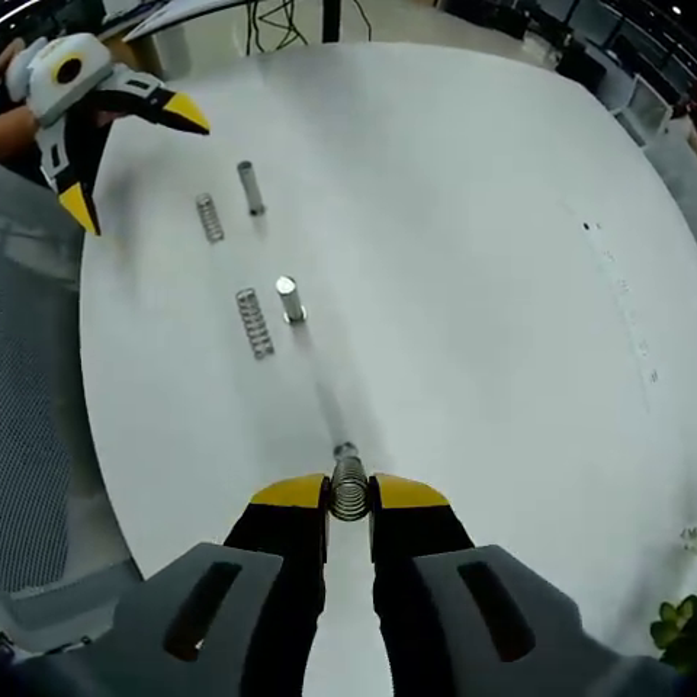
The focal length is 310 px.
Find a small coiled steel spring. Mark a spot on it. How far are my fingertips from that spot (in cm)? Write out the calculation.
Where the fingertips would meet: pixel (348, 485), depth: about 12.5 cm
Small coiled steel spring: pixel (349, 484), depth: about 11.3 cm
Ahead = object depth - fingertip depth = 11.3 - 12.5 = -1.2 cm
Right of the fingertips: about 0.0 cm
Down from the fingertips: about -0.6 cm
Distance = sqrt(ahead^2 + right^2 + down^2) = sqrt((-1.2)^2 + 0.0^2 + (-0.6)^2) = 1.3 cm
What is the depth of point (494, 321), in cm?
23.6
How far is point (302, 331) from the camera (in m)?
0.227
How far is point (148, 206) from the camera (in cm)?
25.3
